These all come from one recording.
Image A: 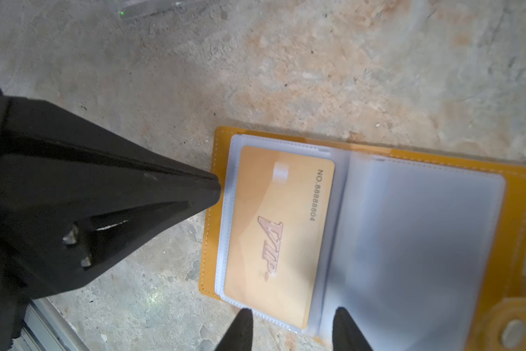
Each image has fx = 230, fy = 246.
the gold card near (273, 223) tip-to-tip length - 3.4 inches
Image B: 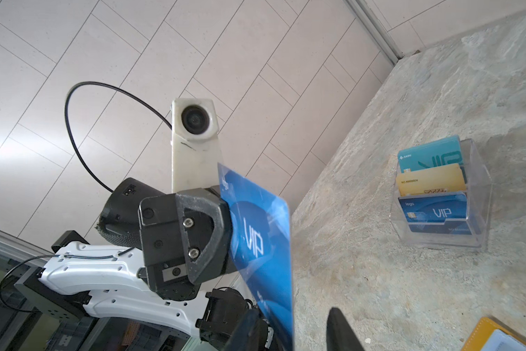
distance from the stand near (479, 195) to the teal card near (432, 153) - 3.0 inches
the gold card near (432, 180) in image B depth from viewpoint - 12.6 inches
